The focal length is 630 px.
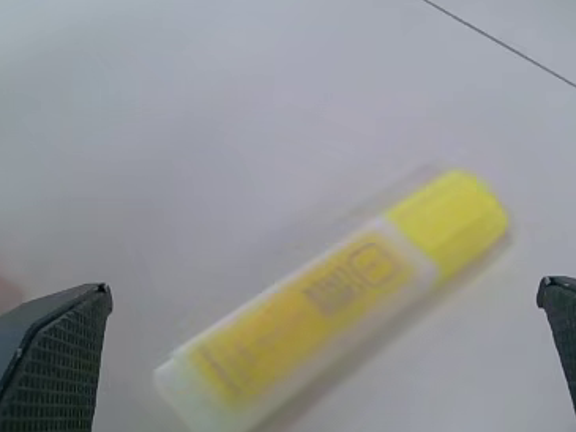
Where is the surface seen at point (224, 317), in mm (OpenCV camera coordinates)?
(-17, 28, 168)

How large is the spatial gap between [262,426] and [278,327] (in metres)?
0.025

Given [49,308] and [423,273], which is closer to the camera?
[49,308]

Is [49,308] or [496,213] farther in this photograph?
[496,213]

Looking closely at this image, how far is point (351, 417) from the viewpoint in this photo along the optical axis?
0.510 feet

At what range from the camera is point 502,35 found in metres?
0.266

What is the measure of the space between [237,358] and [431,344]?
58 mm

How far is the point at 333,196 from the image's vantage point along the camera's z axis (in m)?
0.201

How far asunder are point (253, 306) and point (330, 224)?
0.047 m

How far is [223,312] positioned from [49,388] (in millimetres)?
97

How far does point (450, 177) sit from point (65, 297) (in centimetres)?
13.6

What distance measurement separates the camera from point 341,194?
202 mm

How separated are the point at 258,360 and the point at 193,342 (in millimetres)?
17

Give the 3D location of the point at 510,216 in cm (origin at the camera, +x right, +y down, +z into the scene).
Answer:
(7.2, 0.0, 20.6)

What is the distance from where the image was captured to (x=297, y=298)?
0.522ft

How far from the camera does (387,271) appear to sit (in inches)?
6.65

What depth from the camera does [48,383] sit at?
0.072m

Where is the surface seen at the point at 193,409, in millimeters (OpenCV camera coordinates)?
(-22, 46, 143)

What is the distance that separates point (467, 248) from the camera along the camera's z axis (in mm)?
183

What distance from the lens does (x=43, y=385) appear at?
0.071m

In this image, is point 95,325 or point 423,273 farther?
point 423,273
